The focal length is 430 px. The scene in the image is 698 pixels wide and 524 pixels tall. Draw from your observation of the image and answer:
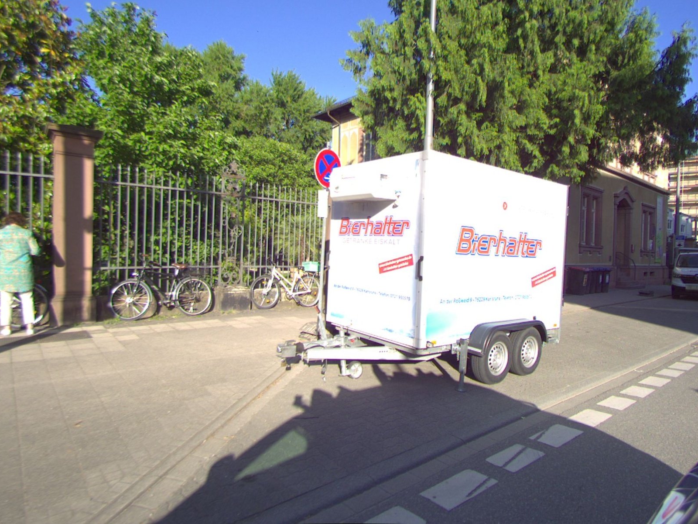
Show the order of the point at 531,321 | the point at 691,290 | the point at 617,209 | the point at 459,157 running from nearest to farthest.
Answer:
the point at 459,157, the point at 531,321, the point at 691,290, the point at 617,209

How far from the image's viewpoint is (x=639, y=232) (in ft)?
78.6

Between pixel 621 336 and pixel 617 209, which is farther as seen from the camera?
pixel 617 209

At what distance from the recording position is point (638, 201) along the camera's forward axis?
2378 centimetres

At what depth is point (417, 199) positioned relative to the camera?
4696 mm

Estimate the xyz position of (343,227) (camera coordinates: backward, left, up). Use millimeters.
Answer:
(-5767, 62, 442)

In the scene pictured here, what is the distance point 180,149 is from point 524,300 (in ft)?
22.4

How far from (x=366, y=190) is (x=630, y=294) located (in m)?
16.6

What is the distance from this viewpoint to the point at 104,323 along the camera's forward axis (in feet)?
23.2

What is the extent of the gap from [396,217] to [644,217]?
25730 millimetres

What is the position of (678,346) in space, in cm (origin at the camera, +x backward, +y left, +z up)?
(-772, -590, -145)

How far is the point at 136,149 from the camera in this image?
8740 mm

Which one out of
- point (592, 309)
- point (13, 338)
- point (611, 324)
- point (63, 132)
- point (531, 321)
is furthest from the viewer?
point (592, 309)

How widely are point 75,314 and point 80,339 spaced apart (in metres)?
1.35

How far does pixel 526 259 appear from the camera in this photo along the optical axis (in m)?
5.76

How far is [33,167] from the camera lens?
834cm

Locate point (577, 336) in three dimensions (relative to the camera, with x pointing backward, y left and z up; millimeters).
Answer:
(-8158, -4331, -1361)

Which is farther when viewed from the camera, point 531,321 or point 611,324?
point 611,324

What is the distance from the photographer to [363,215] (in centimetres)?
543

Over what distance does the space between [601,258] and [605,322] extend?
12.1 m

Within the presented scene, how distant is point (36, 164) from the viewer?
332 inches

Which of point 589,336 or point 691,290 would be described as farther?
point 691,290

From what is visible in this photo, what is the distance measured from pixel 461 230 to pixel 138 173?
294 inches
